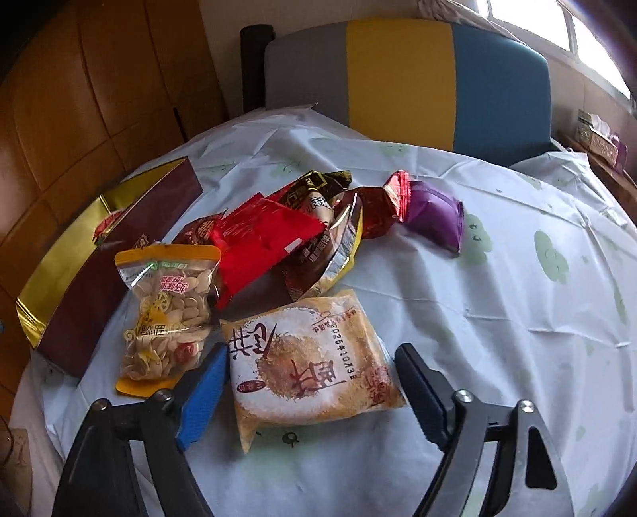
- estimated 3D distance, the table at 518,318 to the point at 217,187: 0.329 meters
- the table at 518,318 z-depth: 0.114 meters
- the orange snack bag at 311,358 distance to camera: 0.102 meters
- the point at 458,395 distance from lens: 0.069 meters
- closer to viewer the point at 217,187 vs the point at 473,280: The point at 473,280
